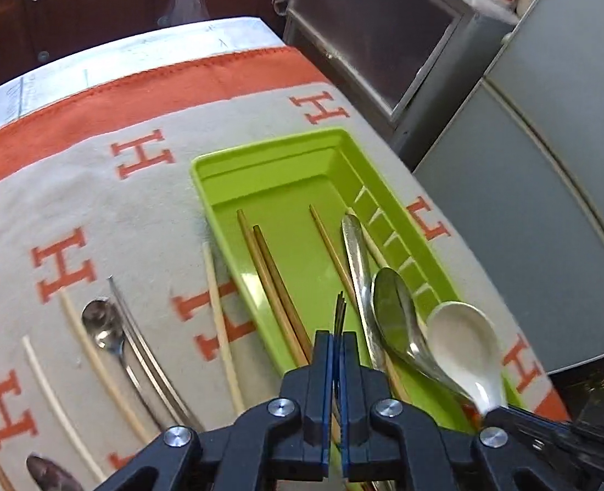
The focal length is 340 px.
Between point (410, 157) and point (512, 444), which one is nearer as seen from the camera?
point (512, 444)

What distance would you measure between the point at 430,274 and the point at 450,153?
509mm

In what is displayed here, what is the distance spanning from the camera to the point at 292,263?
229 mm

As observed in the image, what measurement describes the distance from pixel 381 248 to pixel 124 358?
189mm

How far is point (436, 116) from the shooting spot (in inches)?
26.02

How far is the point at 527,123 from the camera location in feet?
1.469

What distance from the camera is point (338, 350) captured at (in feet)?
0.354

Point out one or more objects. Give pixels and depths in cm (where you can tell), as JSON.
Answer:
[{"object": "green tray", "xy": [264, 154], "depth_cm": 22.2}, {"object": "metal fork", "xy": [339, 311]}, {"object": "table", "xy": [154, 41], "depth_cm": 33.0}, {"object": "metal spoon", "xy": [99, 321], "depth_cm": 17.3}]

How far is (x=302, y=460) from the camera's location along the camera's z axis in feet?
0.215

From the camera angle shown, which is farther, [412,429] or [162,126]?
[162,126]

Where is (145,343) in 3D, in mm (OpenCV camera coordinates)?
(-95, 58, 181)

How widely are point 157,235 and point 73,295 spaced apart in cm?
7.3

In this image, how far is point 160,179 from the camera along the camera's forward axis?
0.238 meters

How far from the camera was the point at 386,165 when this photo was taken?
298mm

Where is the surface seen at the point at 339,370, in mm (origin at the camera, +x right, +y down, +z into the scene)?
(11, 38, 98)

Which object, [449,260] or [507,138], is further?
[507,138]

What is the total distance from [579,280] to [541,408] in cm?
35.7

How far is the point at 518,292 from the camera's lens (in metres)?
0.556
